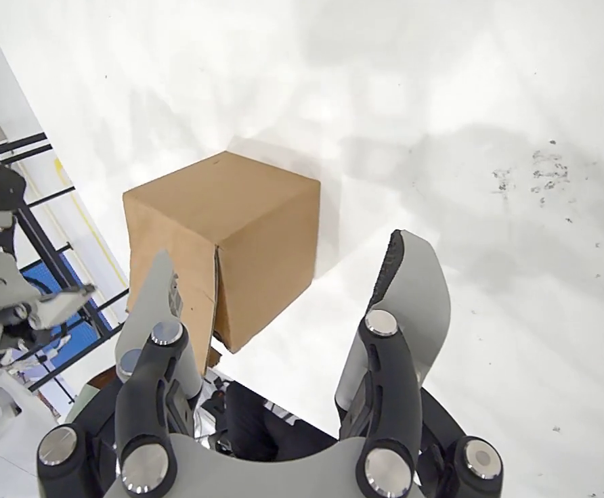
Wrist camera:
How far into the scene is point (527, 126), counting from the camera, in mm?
114mm
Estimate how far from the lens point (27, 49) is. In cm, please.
34.4cm
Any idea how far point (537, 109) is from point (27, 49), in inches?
20.0in
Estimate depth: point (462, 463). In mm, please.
67mm
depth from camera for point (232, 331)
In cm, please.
16.5cm
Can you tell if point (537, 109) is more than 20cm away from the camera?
nope
